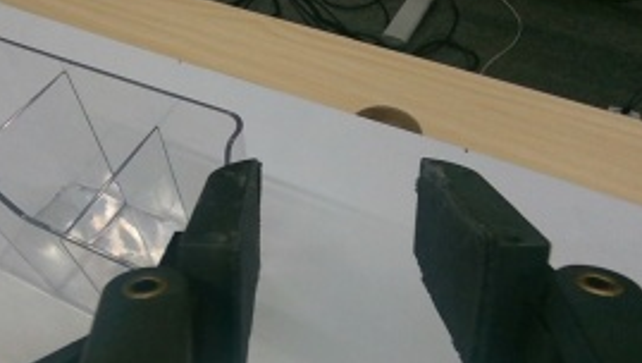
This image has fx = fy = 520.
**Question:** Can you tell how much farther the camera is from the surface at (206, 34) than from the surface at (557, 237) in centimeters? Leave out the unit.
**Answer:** 13.3

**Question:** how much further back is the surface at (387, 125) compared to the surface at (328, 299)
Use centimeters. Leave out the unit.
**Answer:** 10.3

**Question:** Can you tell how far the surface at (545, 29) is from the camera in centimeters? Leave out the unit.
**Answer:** 146.0

